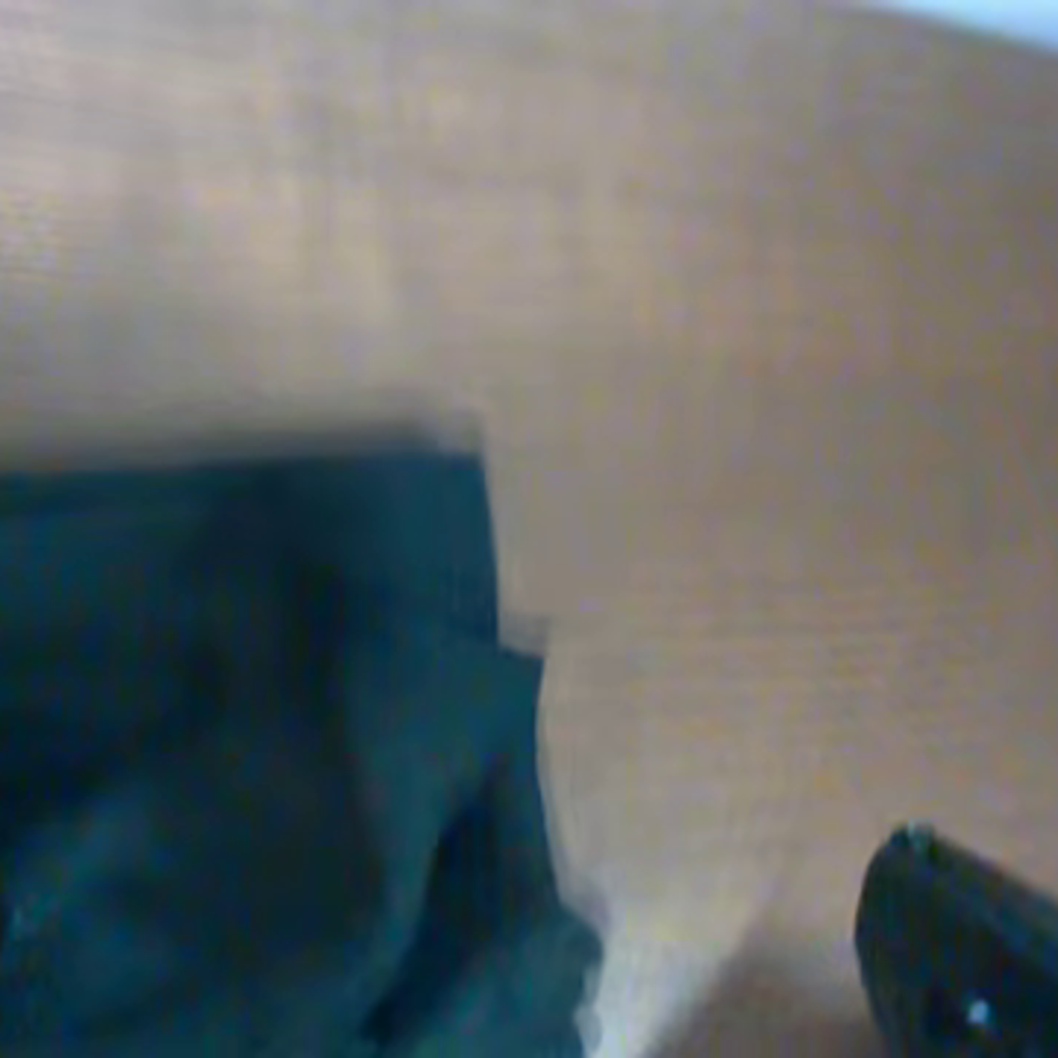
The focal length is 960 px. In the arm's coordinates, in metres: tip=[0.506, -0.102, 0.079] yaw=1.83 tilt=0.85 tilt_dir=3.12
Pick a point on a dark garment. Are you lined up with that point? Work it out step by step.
Dark garment: at (166, 665)
Where the gripper would land if lowered straight down: (285, 884)
Gap right in the image ≈ -0.025 m
Gap up in the image ≈ 0.039 m
Image right, in the arm's axes = (cos(yaw), sin(yaw)) = (cos(1.83), sin(1.83)) = (-0.256, 0.967)
Image up, in the arm's axes = (-sin(yaw), cos(yaw)) = (-0.967, -0.256)
Move = gap right × image right + gap up × image up = -0.025 × (-0.256, 0.967) + 0.039 × (-0.967, -0.256) = (-0.031, -0.034) m
New position = tip + move = (0.506, -0.102) + (-0.031, -0.034) = (0.475, -0.136) m
Distance to move = √((-0.031)² + (-0.034)²) = 0.046 m
Lined up (within 0.02 m)? 0.046 ≥ 0.02, so no
